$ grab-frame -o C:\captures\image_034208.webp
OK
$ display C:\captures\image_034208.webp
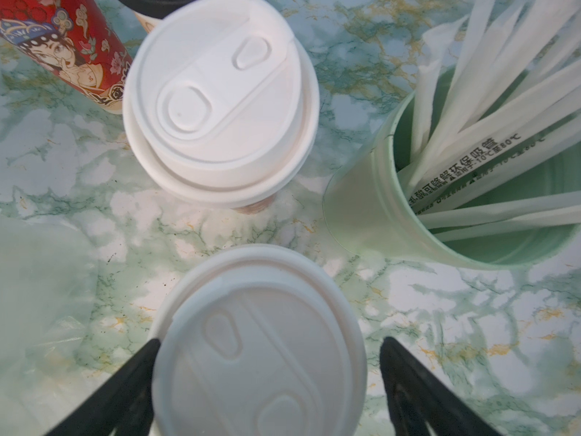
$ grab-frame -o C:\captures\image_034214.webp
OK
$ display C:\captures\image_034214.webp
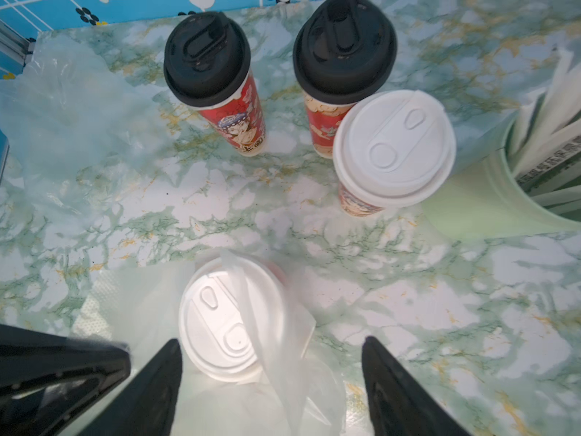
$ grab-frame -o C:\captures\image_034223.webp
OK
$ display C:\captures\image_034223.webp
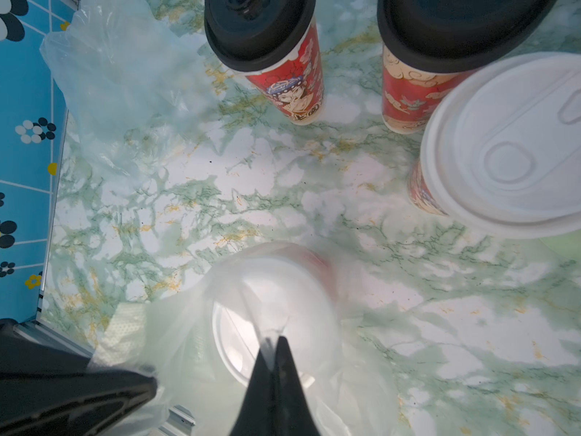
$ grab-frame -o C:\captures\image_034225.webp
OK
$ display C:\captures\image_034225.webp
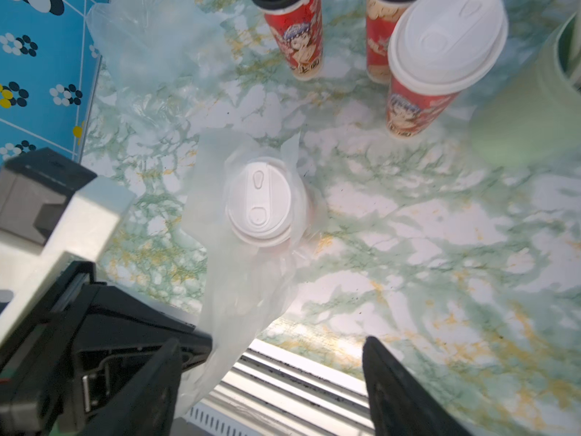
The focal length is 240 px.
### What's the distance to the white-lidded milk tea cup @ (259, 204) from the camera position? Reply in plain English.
I'd say 25.1 cm.

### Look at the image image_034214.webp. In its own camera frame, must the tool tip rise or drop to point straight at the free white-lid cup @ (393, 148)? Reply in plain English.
Head up to aim at the free white-lid cup @ (393, 148).

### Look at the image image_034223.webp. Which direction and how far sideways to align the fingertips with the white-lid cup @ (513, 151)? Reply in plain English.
Best guess: 12.5 cm to the right.

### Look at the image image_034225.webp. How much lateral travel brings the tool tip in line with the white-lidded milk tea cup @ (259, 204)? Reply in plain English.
Approximately 0.7 cm to the left.

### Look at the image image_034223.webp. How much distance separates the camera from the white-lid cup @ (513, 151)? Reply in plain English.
About 12.3 cm.

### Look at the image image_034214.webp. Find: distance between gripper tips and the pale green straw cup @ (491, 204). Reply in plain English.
I estimate 24.7 cm.

